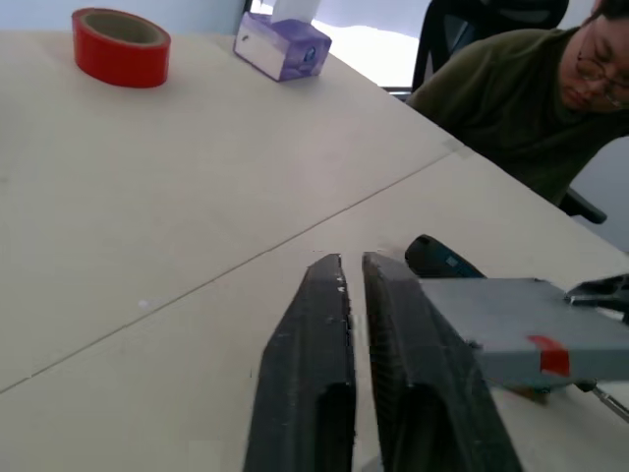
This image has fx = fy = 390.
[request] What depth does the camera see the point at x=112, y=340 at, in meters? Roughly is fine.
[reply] 0.23 m
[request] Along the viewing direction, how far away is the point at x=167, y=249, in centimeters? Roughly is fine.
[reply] 29 cm
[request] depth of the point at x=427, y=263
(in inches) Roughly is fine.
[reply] 14 in
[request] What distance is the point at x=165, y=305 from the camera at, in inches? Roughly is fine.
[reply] 10 in
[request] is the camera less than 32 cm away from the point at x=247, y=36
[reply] no
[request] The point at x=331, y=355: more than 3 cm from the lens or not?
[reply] yes
